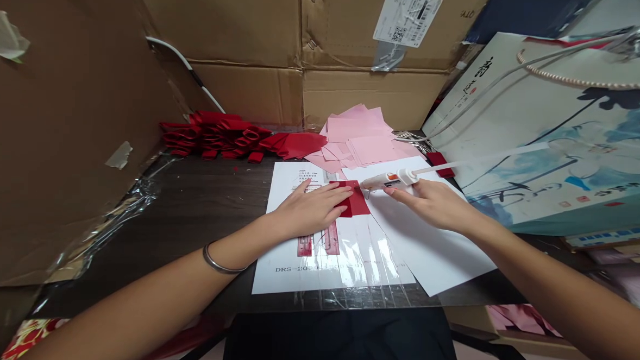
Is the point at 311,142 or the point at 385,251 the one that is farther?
the point at 311,142

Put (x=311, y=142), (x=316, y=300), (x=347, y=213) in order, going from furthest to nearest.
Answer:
(x=311, y=142)
(x=347, y=213)
(x=316, y=300)

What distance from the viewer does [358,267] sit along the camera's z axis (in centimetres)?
23.8

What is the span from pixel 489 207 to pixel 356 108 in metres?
0.384

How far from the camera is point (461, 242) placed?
0.270 meters

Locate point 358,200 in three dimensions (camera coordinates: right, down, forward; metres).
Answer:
(0.072, 0.051, 0.320)

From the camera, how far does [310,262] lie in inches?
9.44

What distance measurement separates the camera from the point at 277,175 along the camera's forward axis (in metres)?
0.361

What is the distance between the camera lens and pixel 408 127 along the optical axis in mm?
509

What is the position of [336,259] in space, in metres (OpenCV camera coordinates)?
(0.023, 0.151, 0.245)

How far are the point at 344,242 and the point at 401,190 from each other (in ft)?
0.447

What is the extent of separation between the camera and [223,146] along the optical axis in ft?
1.240

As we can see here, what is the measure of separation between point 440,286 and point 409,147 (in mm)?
365

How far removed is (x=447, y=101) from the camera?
0.434m

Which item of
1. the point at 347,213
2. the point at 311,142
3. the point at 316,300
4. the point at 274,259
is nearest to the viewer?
the point at 316,300

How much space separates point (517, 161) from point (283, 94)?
1.450 feet

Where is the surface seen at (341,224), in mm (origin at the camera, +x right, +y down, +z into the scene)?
(35, 97, 284)

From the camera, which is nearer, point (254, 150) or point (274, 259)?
point (274, 259)

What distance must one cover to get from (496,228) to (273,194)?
0.315 m

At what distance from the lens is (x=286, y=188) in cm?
33.3

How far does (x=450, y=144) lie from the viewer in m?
0.406

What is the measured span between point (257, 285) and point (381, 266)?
167 mm

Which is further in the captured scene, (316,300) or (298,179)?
(298,179)
